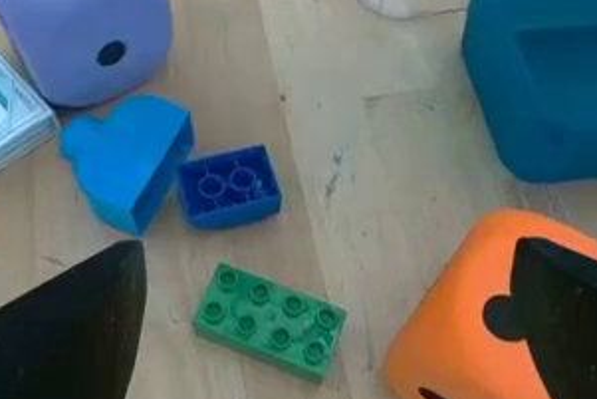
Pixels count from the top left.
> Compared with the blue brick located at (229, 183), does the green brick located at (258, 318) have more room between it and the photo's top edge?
Yes
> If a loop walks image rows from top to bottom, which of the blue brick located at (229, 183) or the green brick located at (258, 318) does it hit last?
The green brick
